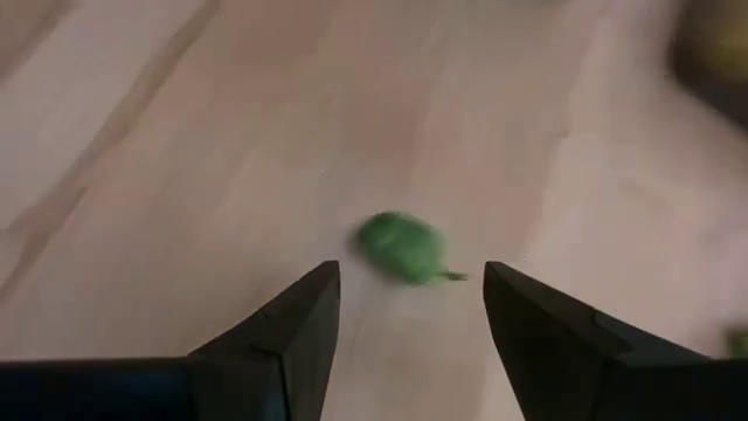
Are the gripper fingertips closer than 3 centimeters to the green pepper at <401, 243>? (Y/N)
N

